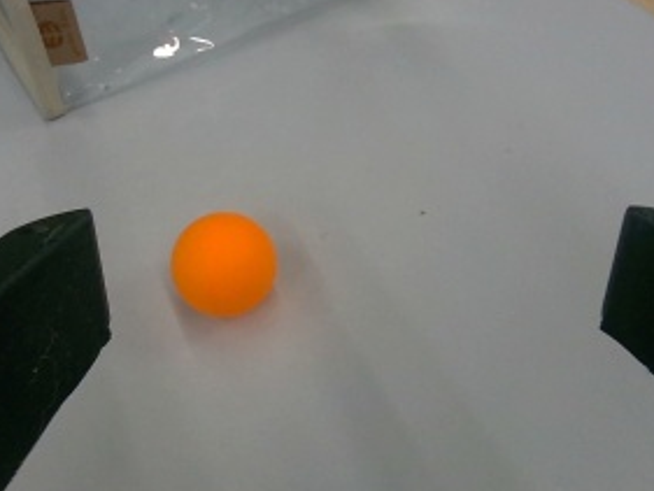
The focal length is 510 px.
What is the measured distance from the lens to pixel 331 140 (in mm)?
253

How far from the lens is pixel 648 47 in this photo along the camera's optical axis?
0.289m

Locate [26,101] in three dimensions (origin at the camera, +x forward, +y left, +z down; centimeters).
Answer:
(26.5, 16.1, -7.7)

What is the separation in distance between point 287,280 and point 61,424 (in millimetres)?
100

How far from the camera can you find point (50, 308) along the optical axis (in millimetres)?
70

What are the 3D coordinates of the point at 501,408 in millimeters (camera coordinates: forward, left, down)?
(189, -64, 60)

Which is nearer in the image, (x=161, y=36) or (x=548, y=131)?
(x=548, y=131)

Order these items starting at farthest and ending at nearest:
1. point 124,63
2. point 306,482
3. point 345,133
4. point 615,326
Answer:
point 124,63 → point 345,133 → point 306,482 → point 615,326

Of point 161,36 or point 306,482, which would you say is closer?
point 306,482

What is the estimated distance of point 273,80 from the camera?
27.4 centimetres

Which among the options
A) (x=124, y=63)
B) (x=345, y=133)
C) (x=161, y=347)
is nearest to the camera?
(x=161, y=347)

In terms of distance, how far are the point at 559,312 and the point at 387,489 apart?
9.9cm

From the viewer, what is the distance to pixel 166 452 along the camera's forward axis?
7.08 inches

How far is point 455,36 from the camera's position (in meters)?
0.293

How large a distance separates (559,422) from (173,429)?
0.141 meters

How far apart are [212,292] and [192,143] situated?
100 mm

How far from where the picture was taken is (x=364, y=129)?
257mm

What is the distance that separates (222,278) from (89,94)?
6.07 inches

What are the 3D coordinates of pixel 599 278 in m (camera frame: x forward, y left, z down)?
(0.217, -0.116, 0.014)

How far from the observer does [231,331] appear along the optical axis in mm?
203

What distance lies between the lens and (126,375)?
0.193 m

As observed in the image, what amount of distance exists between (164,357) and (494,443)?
0.127 m

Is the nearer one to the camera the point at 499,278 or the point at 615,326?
the point at 615,326
